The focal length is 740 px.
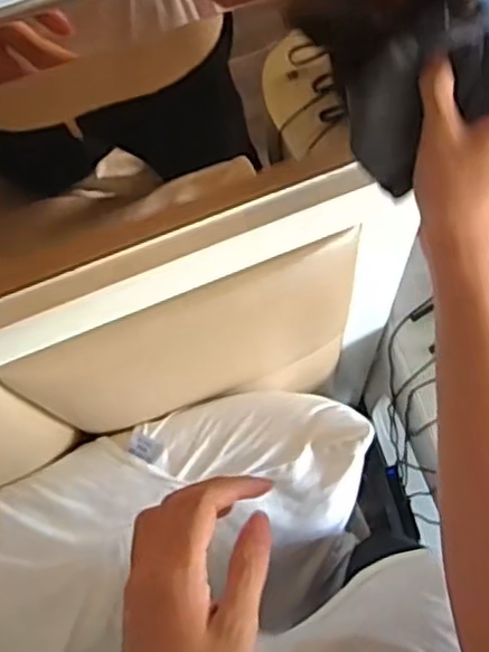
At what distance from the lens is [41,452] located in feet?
2.65

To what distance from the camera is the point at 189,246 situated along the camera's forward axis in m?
0.56

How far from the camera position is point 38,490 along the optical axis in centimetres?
77.1

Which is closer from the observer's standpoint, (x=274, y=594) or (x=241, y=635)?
(x=241, y=635)

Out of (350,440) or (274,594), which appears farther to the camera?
(274,594)

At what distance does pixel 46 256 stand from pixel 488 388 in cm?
57.2

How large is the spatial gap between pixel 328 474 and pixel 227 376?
0.18 m

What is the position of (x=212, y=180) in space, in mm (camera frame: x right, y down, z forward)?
(-35, -167, 840)

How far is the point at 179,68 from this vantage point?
836 mm

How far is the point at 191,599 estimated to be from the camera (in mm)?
363

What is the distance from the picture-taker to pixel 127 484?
0.76 meters

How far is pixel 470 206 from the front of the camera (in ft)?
1.30

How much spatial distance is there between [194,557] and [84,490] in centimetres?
41.4

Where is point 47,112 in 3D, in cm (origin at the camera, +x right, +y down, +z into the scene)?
(-22.1, -24.6, 86.1)

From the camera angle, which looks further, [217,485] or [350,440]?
[350,440]

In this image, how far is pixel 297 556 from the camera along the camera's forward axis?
799 mm

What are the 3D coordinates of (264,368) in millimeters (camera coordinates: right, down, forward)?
(26, 47, 873)

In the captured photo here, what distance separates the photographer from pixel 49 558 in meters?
0.75

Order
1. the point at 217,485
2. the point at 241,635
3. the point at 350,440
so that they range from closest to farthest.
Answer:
1. the point at 241,635
2. the point at 217,485
3. the point at 350,440

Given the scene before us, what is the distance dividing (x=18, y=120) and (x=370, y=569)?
61.7cm

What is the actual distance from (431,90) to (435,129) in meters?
0.02

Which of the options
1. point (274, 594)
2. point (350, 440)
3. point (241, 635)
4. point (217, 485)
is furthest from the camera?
point (274, 594)

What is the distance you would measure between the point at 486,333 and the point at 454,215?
6.8cm
